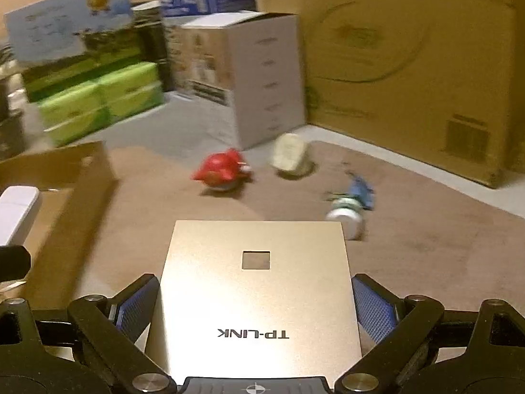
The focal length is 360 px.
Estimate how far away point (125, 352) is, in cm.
6.7
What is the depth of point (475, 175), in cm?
37.6
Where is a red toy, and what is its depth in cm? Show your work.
Position in the image: (222, 172)
Endpoints: (209, 155), (232, 188)
Apparent size = √((232 − 209)² + (188 − 155)²) = 40 px
Physical size ≈ 4.8 cm
Depth = focal length × physical size / apparent size = 360 × 4.8 / 40 = 43.2 cm
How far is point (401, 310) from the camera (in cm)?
9.2
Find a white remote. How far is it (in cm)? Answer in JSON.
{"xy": [10, 219], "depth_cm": 17.6}
